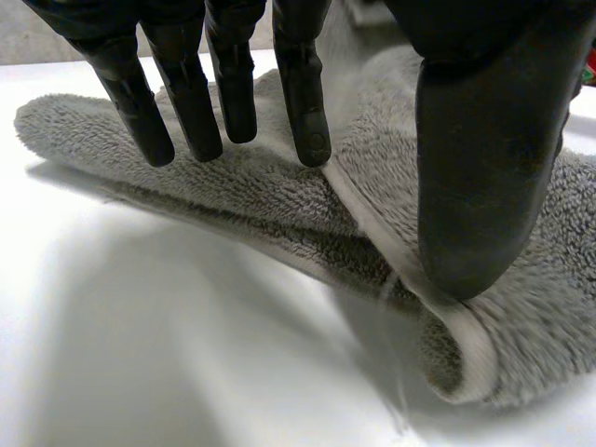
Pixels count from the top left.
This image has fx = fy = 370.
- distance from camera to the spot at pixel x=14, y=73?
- 20.8 in
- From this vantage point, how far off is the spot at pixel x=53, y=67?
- 22.3 in
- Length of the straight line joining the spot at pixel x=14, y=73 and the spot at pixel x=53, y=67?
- 2.2 in
